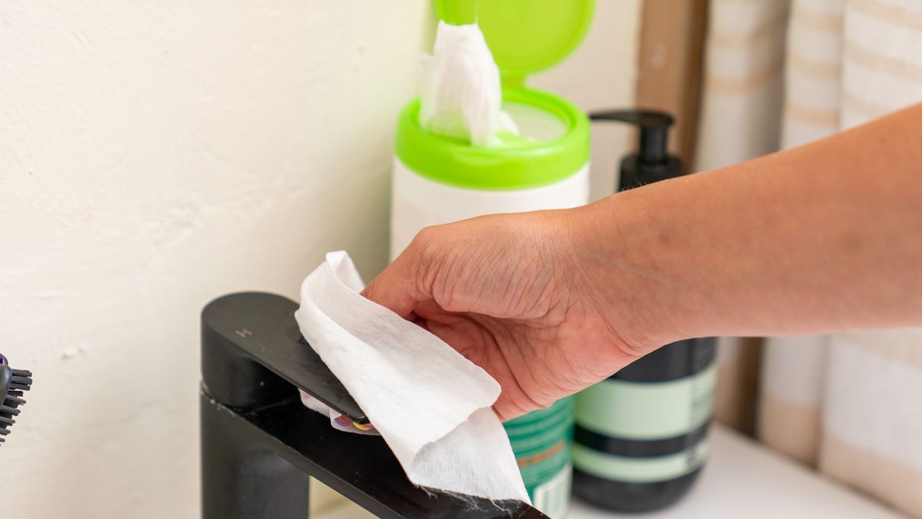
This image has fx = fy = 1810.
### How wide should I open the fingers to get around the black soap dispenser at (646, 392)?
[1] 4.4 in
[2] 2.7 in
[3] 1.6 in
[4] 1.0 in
2

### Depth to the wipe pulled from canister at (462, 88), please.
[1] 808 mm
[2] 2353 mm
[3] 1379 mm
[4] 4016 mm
1

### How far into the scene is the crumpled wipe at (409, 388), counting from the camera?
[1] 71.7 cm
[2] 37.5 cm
1

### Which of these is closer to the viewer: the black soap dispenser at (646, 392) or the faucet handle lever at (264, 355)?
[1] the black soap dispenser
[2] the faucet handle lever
2

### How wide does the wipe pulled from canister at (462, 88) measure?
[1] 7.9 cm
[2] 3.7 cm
2

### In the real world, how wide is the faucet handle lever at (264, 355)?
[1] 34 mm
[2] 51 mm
2

